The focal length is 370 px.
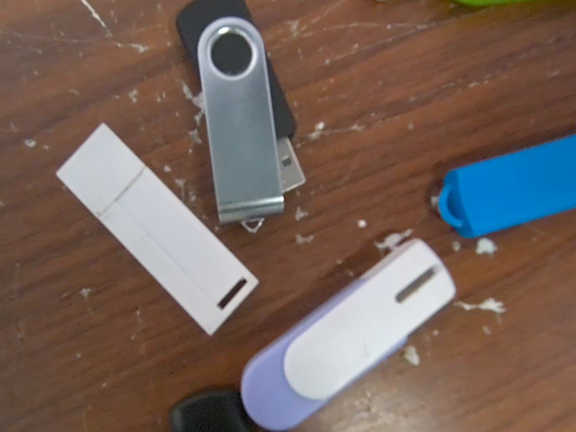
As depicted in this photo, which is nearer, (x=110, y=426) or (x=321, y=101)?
(x=110, y=426)

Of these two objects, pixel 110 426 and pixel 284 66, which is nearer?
pixel 110 426

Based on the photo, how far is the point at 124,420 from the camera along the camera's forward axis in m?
0.09

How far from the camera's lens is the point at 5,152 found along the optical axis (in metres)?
0.09

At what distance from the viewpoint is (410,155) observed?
0.355 feet

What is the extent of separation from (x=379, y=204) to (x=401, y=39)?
0.145 feet

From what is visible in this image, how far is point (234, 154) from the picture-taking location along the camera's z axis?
0.295 ft

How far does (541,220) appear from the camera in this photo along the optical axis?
4.43 inches

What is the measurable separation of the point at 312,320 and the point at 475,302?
0.147 feet

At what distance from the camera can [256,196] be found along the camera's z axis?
90mm

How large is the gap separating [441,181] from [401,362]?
47mm

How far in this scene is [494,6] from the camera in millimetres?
118

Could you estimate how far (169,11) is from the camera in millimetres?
103

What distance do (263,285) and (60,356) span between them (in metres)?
0.06

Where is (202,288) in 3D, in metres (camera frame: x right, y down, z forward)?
(-0.022, 0.018, 0.092)

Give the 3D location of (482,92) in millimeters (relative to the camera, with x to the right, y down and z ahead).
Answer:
(52, -31, 114)

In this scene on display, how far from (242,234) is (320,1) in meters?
0.07

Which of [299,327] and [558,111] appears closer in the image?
[299,327]

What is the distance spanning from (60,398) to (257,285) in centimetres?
5.8

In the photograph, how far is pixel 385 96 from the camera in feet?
0.36

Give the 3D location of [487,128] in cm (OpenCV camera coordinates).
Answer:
(5.3, -2.2, 11.3)
